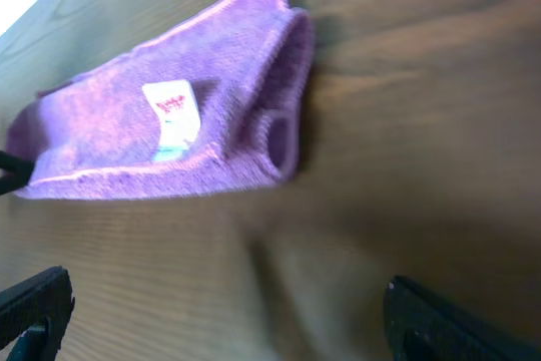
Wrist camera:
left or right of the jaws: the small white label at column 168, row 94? Left.
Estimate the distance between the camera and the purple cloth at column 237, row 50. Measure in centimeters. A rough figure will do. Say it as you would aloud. Fourteen centimetres.
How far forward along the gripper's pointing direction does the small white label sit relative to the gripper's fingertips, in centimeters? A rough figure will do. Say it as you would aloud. Seven centimetres.
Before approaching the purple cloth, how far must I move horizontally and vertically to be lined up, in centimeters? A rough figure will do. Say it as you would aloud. Right: zero centimetres, up: six centimetres.
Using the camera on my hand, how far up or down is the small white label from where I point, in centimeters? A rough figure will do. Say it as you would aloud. Up: five centimetres.
